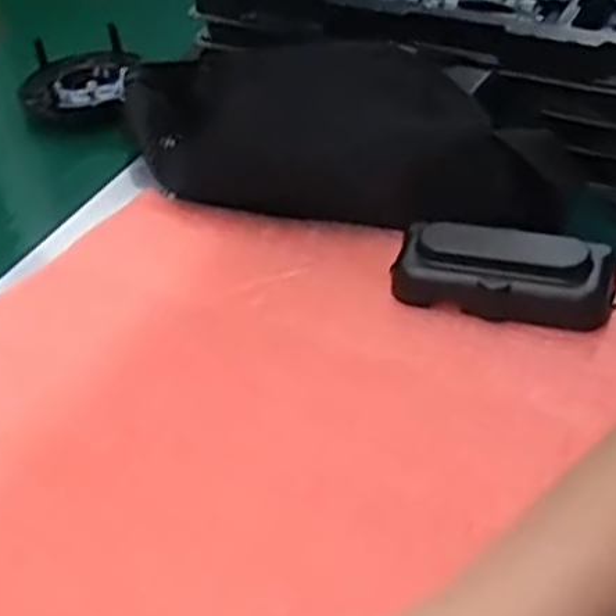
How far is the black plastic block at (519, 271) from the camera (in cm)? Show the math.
Edges: (394, 261), (615, 289)
Physical span ≈ 11.2 cm
Apparent span = √((615 - 394)² + (289 - 261)²) = 223 px
Focal length ≈ 920 px
Depth = focal length × physical span / apparent span = 920 × 11.2 / 223 = 46.2 cm
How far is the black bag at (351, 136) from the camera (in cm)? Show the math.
Edges: (128, 124), (571, 159)
Physical span ≈ 25.9 cm
Apparent span = √((571 - 128)² + (159 - 124)²) = 444 px
Depth = focal length × physical span / apparent span = 920 × 25.9 / 444 = 53.7 cm
